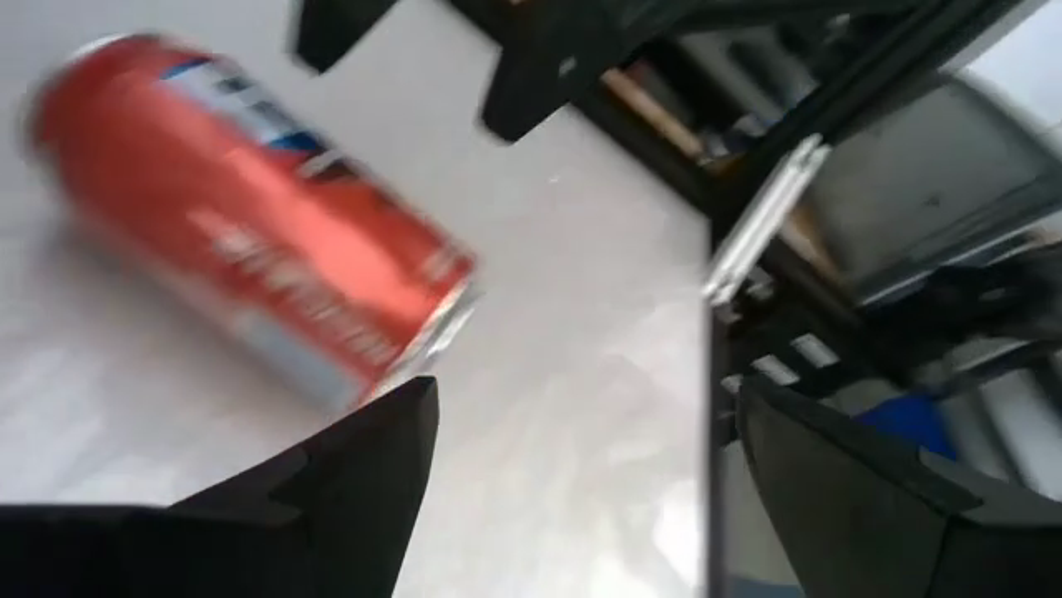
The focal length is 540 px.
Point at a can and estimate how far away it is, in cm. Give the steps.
Pixel: (204, 183)
Edge pixels: (181, 294), (312, 131)
Size in the image = √((312 − 181)² + (294 − 131)²) = 209 px
Physical size ≈ 5.7 cm
Distance = focal length × physical size ÷ size in the image = 540 × 5.7 ÷ 209 = 14.7 cm
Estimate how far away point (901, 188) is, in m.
2.379
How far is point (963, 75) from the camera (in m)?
1.001
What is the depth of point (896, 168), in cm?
237.5
